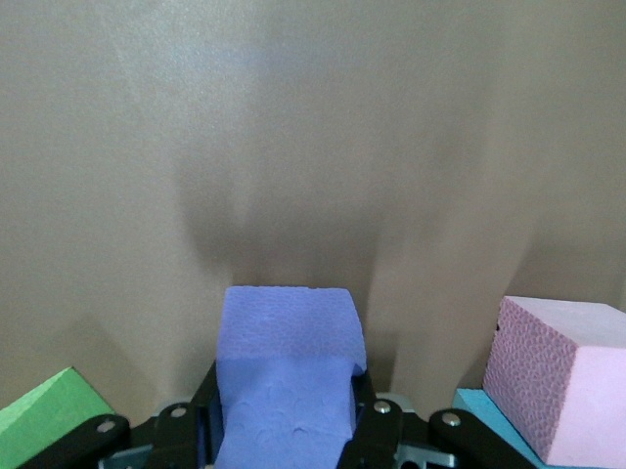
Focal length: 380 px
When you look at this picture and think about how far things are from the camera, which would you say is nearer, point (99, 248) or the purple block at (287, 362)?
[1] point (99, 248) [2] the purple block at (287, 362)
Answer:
2
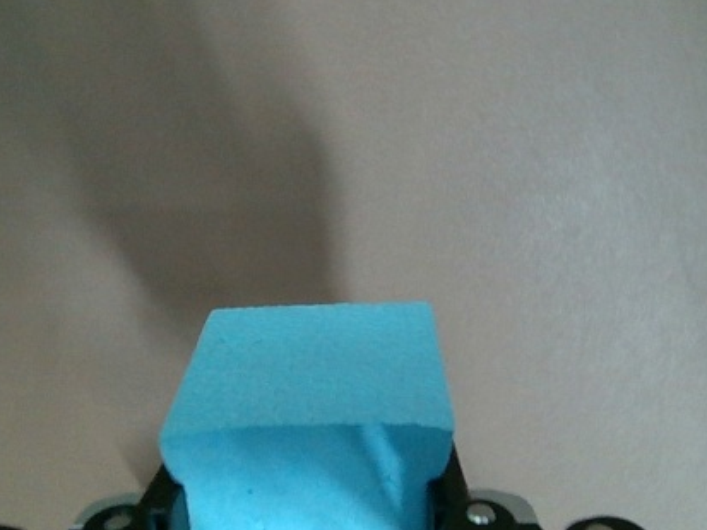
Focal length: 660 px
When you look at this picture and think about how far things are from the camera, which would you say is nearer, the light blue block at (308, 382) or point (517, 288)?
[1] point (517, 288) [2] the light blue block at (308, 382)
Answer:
2
